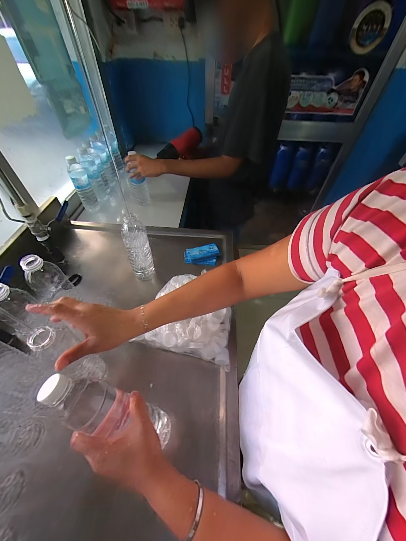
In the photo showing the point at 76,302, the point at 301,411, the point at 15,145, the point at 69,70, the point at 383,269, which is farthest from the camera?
the point at 69,70

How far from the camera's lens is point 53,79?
0.699 m

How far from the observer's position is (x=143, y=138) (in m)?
1.308

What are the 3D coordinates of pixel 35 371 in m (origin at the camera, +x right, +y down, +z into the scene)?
(-0.349, 0.211, 0.426)

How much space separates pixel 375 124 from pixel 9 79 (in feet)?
5.020

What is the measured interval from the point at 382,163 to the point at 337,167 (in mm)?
240

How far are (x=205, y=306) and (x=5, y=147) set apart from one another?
702 millimetres

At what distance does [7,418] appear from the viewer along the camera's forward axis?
36.9 centimetres

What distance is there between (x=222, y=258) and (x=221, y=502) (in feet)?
1.826

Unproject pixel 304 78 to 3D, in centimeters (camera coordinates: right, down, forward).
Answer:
(50.2, -95.0, 101.6)

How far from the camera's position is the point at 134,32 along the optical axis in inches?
38.30

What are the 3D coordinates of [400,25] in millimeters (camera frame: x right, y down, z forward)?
(814, -1007, 843)

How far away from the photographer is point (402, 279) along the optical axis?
16.6cm

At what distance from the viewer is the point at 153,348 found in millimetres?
491

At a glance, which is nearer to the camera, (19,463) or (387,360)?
(387,360)

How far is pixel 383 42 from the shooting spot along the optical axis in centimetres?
89.0

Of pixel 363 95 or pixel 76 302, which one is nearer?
pixel 76 302

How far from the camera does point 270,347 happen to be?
0.914 ft

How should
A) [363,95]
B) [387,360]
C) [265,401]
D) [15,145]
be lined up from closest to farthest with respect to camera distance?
[387,360]
[265,401]
[15,145]
[363,95]

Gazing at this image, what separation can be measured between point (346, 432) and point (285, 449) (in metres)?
0.070

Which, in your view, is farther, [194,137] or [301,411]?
[194,137]

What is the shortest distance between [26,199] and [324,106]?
1.421m

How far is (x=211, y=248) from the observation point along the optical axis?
0.673 m
